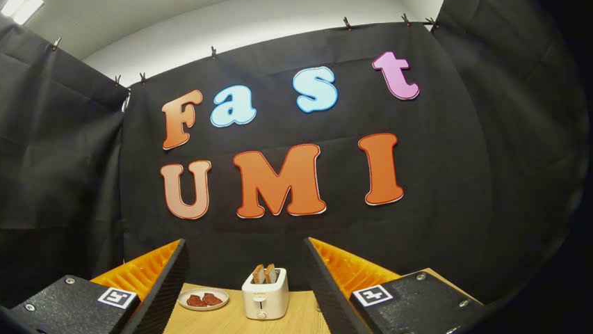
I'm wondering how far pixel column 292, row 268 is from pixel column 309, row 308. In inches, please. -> Approx. 8.5 inches.
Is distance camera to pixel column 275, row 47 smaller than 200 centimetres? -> Yes.
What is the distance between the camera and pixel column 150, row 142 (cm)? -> Approx. 98.5 centimetres.
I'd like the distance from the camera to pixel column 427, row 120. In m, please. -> Approx. 0.827 metres.
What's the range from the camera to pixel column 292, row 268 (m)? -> Approx. 0.771 metres.
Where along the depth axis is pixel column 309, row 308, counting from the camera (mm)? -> Approx. 579 millimetres.
